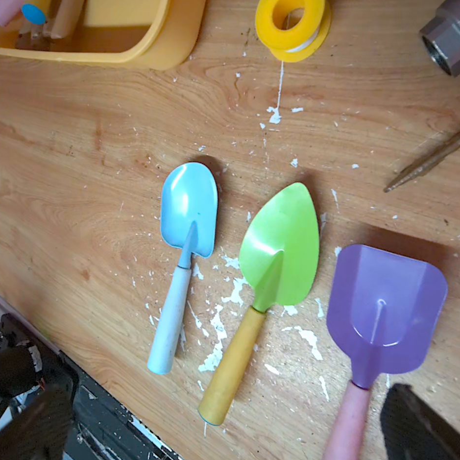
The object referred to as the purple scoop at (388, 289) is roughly 3.9 inches long.
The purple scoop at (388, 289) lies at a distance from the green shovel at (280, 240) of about 3.6 inches.
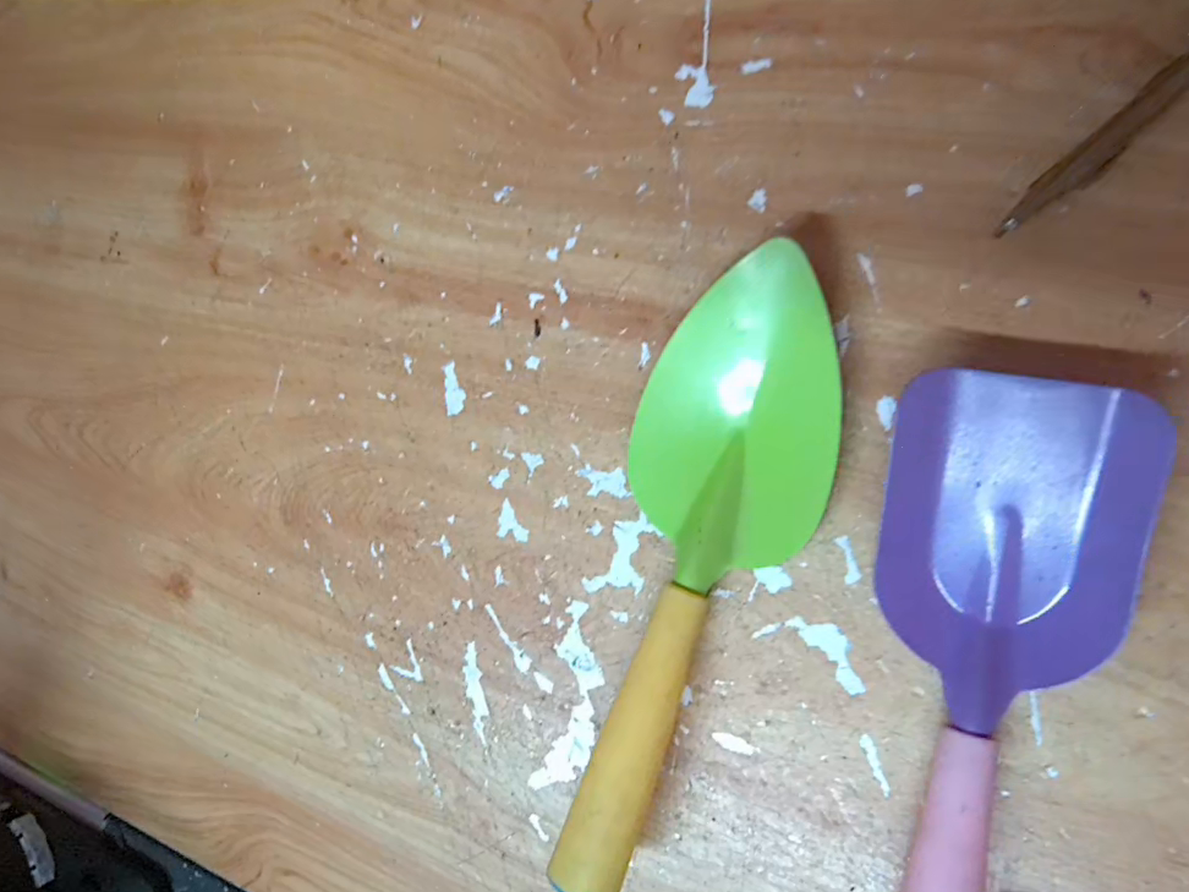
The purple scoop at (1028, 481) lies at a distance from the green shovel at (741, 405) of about 3.6 inches.
